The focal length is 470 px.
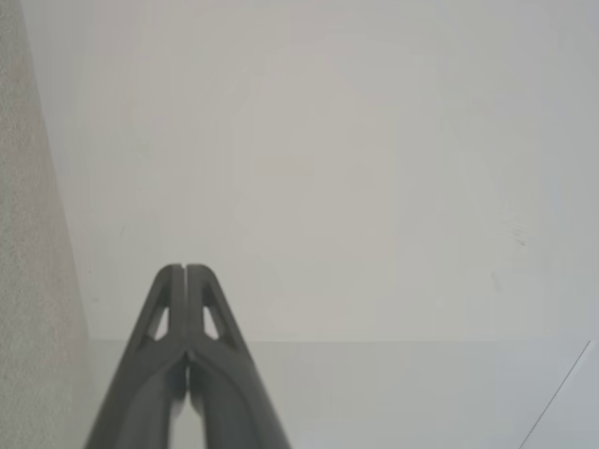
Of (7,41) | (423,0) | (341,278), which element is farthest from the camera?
(341,278)

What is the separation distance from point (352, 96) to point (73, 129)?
35.1cm

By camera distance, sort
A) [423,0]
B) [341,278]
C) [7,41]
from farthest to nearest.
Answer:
[341,278], [423,0], [7,41]

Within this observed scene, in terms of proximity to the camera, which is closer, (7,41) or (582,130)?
(7,41)

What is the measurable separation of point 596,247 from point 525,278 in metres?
0.095

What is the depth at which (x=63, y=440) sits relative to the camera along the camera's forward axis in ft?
1.285

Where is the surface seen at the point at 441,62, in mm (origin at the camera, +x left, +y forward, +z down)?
(-153, 548, -179)

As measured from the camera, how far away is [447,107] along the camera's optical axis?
582 millimetres

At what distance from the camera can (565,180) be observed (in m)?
0.654

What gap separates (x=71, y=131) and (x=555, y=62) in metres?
0.568

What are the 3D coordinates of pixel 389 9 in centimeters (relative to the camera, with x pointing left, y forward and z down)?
(-9.3, 50.9, -22.7)

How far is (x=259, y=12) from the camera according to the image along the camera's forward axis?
0.498 meters

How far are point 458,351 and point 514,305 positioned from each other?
122 mm

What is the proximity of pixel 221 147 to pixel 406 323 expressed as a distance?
422mm

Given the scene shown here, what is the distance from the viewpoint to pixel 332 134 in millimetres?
592

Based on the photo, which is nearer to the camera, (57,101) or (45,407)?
(45,407)

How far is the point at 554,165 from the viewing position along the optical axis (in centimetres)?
64.1

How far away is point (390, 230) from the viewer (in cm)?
68.6

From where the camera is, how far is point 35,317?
31.5cm

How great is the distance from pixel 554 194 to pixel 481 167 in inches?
4.26

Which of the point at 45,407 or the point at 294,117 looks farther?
the point at 294,117

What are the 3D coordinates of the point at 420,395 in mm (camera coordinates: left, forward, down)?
(-208, 910, 304)

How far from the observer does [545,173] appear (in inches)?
25.47
